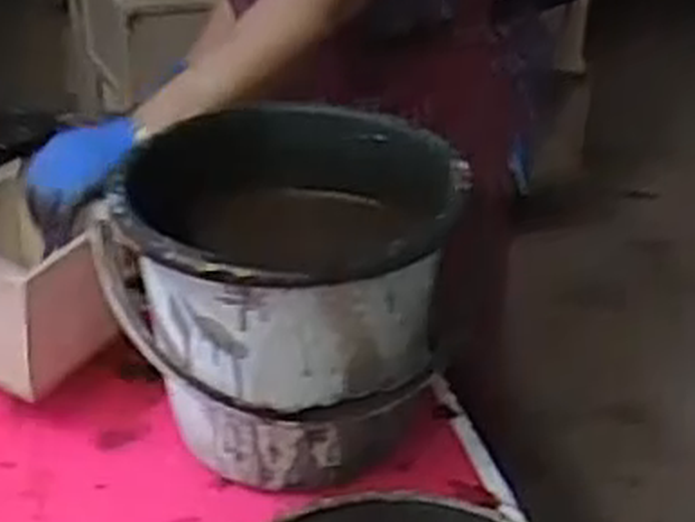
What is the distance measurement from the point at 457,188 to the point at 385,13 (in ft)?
0.967

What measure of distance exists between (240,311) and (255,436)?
115mm

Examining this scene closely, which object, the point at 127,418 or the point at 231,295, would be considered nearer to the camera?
the point at 231,295

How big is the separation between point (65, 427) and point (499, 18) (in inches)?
23.94

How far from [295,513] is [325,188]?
0.272 metres

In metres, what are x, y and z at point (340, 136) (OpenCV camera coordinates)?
(-0.006, -0.103, 0.903)

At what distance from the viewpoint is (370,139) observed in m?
0.902

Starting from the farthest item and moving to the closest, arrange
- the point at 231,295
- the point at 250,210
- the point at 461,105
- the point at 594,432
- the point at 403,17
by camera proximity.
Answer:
the point at 594,432, the point at 461,105, the point at 403,17, the point at 250,210, the point at 231,295

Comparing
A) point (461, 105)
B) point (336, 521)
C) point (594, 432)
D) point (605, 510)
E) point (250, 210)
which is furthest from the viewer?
point (594, 432)

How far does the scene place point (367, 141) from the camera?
2.968 feet

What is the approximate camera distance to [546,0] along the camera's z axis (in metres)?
1.243

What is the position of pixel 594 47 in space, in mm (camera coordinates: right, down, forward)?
(516, -445, 2316)

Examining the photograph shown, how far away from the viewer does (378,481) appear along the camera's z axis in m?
0.853

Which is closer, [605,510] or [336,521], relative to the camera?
[336,521]

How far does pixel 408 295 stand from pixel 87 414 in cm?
31.9

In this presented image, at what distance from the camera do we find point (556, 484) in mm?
1739

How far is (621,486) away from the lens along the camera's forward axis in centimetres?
175.7

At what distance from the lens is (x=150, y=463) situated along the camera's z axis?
2.905 feet

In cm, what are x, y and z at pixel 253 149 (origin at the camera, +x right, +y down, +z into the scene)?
(-7.7, -9.2, 89.2)

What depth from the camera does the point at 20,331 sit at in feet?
2.715

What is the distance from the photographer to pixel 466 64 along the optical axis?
1.151 m

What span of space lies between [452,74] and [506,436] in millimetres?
858

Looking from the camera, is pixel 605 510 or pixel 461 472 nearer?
pixel 461 472
